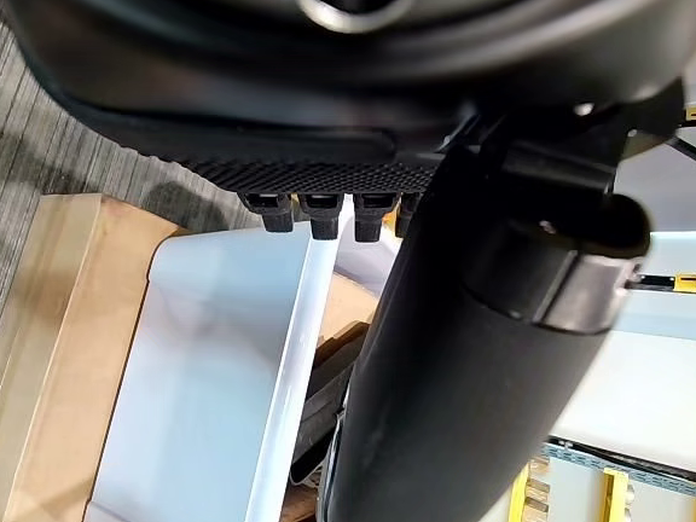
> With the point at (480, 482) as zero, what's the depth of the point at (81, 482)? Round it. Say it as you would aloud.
Forty centimetres.
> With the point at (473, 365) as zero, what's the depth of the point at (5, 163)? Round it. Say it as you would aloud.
Forty-five centimetres.
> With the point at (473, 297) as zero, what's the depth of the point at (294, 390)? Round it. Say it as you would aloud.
Twenty-nine centimetres.
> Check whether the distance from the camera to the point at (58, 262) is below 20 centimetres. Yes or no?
No.
